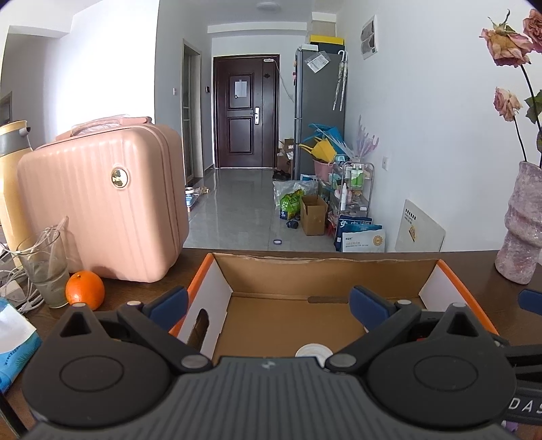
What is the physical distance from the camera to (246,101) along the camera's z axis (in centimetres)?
410.4

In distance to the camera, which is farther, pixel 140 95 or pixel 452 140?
pixel 140 95

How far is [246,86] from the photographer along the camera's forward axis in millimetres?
3990

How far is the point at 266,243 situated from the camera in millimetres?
2120

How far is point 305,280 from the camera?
334 millimetres

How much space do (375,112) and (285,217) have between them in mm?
1291

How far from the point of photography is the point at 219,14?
283.8 centimetres

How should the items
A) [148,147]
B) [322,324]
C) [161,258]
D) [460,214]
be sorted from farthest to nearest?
[460,214] → [161,258] → [322,324] → [148,147]

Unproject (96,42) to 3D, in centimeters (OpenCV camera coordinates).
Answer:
(-193.9, -205.6, 176.2)

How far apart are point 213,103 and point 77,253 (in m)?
4.47

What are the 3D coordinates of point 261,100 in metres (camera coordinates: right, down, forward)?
(-0.137, -2.220, 4.089)

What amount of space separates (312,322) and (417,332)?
241 millimetres

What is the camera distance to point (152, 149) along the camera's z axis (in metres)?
0.29

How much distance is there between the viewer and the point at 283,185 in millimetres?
2670

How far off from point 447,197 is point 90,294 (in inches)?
48.48

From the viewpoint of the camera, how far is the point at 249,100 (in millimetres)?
4096

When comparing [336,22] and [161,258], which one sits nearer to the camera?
[161,258]

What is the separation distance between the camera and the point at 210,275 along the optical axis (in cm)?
30.3

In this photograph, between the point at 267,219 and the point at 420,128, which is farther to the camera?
the point at 267,219

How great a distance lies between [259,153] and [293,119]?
2.857ft

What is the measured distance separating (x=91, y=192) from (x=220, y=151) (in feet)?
14.68

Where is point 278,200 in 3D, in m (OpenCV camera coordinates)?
(0.094, -0.260, 2.596)

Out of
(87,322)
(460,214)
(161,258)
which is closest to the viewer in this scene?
(87,322)
